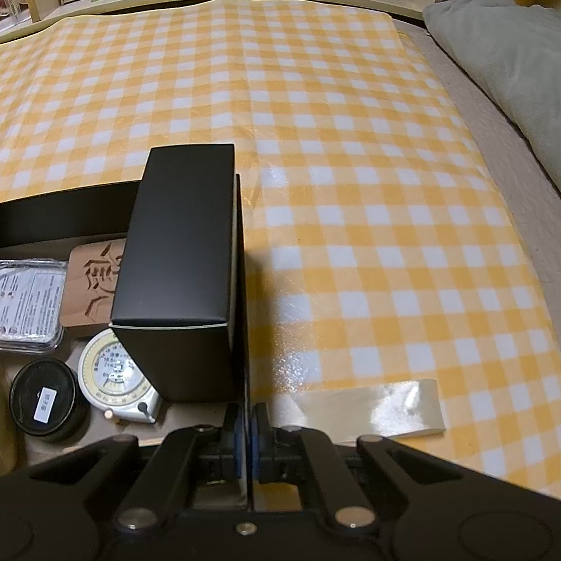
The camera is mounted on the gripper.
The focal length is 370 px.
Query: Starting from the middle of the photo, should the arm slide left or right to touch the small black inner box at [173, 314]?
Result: Left.
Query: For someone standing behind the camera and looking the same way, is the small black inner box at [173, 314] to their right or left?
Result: Left.
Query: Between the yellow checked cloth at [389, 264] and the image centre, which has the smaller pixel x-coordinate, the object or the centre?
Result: The centre.
